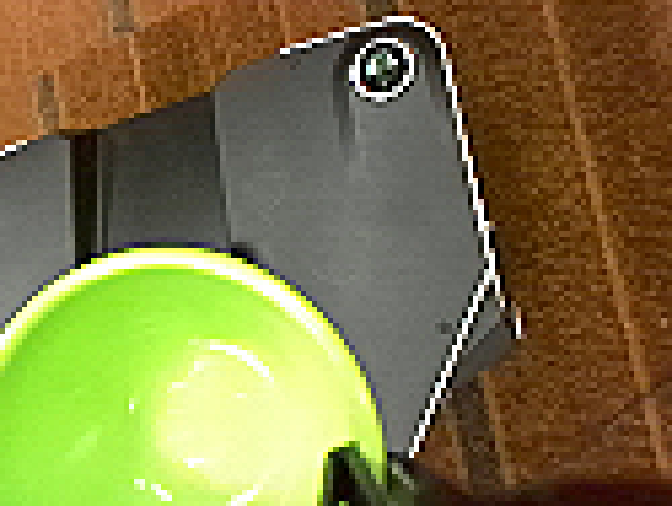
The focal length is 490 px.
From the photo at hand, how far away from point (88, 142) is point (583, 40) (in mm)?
650

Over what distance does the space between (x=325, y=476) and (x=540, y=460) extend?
2.156 feet

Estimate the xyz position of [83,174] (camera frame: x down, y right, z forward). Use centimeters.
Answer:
(-9.2, -29.6, 54.7)

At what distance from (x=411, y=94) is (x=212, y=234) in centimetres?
24.0

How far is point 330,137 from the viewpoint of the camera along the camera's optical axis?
45.3cm

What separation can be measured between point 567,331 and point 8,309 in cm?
70.4

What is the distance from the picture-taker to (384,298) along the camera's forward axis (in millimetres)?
439

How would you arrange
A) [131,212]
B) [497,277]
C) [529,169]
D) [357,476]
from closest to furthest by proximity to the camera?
[357,476], [497,277], [131,212], [529,169]

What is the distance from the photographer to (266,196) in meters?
0.461

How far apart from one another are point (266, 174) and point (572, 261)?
446mm

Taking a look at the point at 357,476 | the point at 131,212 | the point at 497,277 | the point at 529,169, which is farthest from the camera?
the point at 529,169

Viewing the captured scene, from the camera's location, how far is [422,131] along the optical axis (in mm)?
435

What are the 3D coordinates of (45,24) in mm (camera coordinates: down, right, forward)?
(-431, -544, 868)

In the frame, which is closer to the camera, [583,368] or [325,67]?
[325,67]

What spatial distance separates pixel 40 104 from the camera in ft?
2.857

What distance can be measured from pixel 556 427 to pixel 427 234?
0.414m

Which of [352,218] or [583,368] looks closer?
[352,218]

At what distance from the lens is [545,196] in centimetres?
68.3

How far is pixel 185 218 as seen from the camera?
51.8 cm

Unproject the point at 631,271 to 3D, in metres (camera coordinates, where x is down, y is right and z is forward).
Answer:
(0.024, 0.382, 0.666)

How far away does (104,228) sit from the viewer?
0.550 metres

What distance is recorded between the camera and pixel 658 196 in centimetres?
66.0
